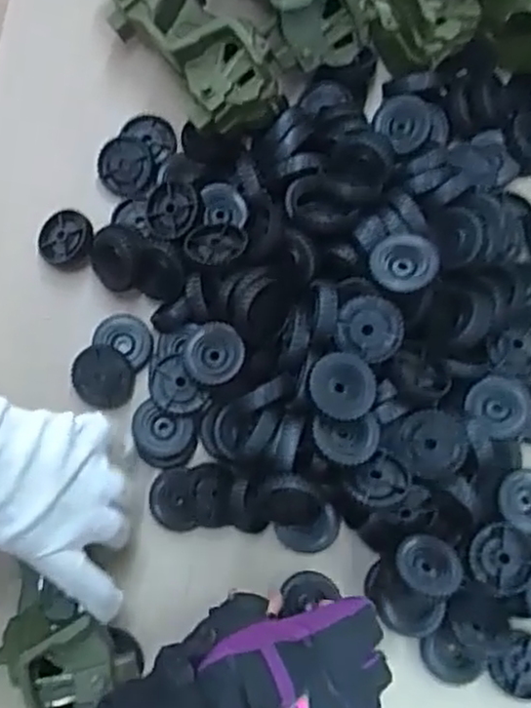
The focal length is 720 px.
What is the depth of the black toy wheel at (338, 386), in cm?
45.8
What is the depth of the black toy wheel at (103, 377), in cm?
52.2
